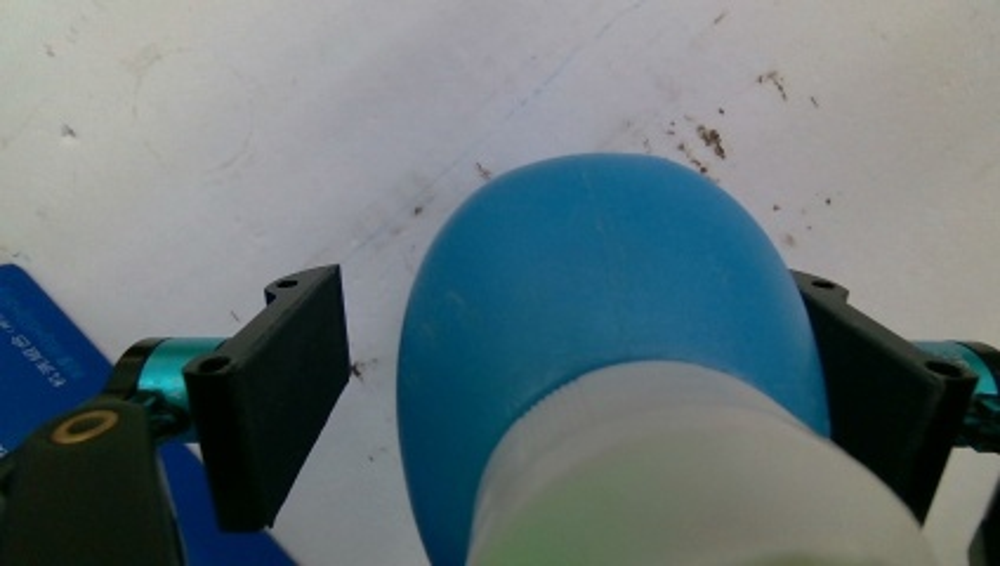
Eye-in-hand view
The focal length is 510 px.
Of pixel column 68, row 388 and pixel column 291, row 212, pixel column 68, row 388 is higher.
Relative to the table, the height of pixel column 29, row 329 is 0.021 meters.
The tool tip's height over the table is 0.106 meters.
